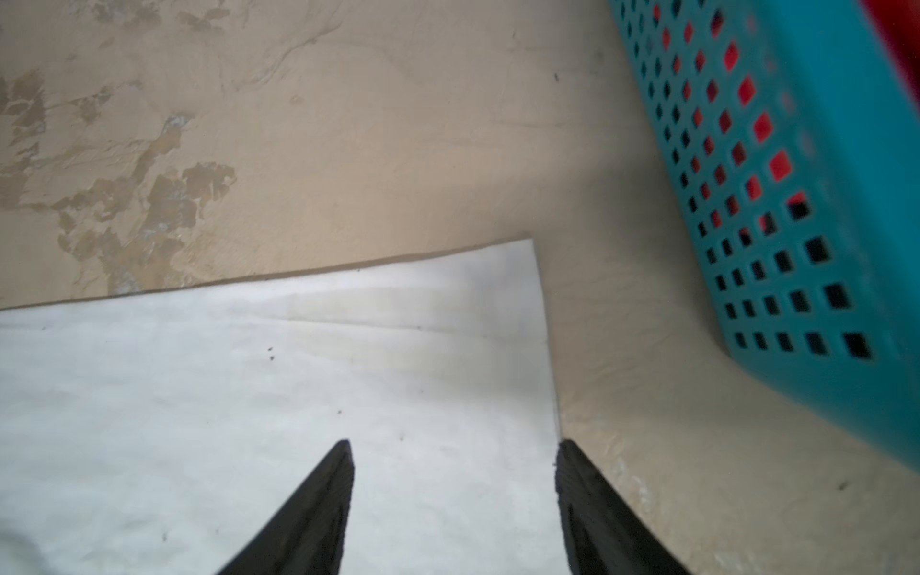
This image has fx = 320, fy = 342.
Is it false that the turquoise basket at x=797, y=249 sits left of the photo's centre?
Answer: yes
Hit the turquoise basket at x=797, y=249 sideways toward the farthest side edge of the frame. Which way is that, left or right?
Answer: left
